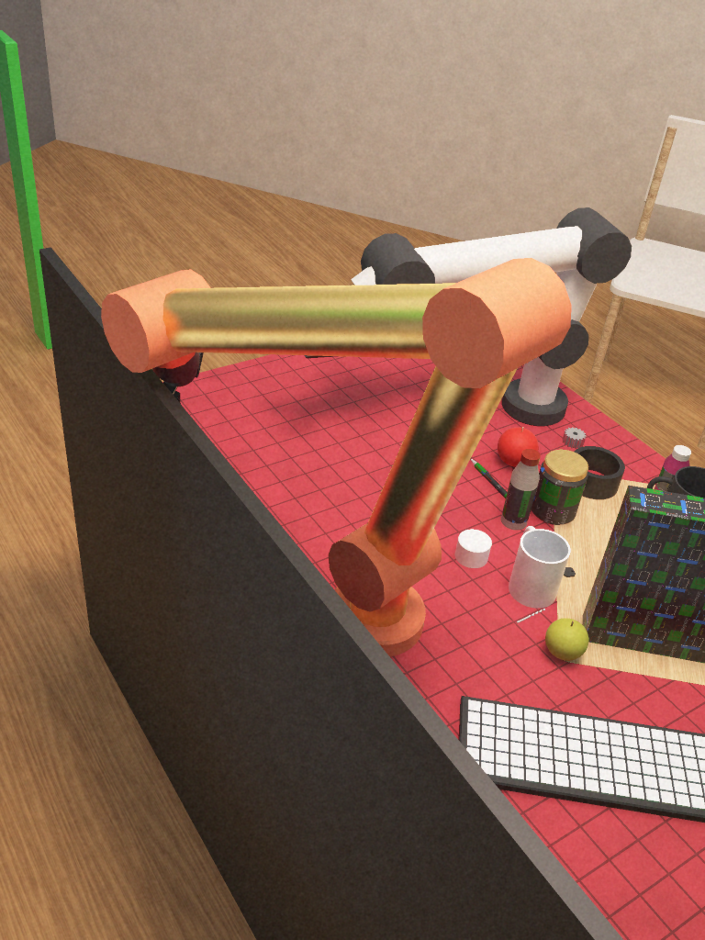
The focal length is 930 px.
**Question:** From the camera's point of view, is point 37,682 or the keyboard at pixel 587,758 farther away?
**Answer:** That's point 37,682.

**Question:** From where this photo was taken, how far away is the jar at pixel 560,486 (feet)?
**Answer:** Close to 5.0 feet.

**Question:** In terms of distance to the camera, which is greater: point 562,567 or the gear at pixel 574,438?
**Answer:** The gear at pixel 574,438 is the farther one.

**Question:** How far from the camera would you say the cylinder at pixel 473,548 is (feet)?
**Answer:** About 4.8 feet from the camera.

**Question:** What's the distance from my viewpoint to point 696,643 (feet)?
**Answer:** 4.4 feet, roughly.

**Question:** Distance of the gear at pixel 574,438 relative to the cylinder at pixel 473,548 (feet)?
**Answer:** Best guess: 1.4 feet.

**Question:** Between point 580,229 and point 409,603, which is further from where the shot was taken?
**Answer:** It would be point 580,229.

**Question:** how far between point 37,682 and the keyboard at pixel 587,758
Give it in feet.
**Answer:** Just about 4.2 feet.

